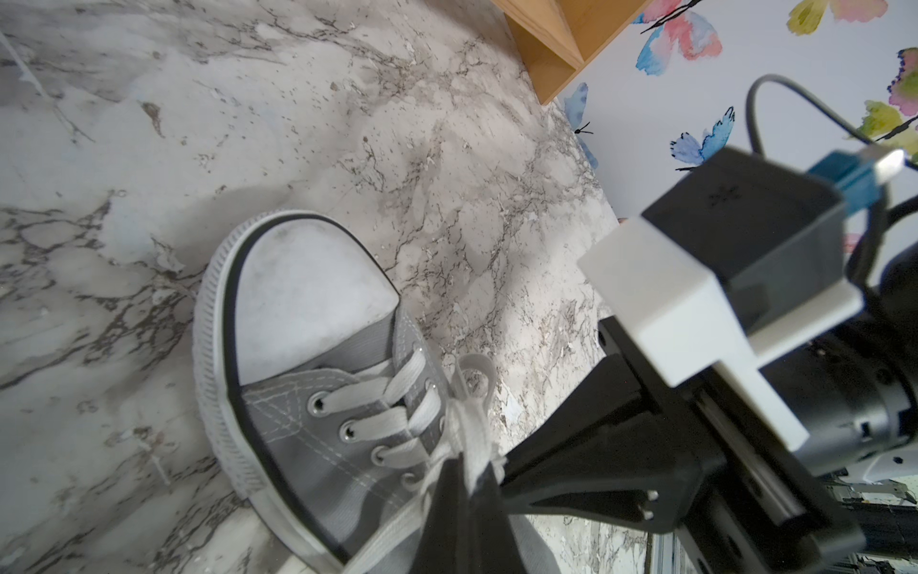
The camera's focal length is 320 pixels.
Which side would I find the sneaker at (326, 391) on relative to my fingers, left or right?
Left, as far as I can tell.
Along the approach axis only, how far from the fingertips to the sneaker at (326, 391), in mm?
Roughly 27 millimeters.
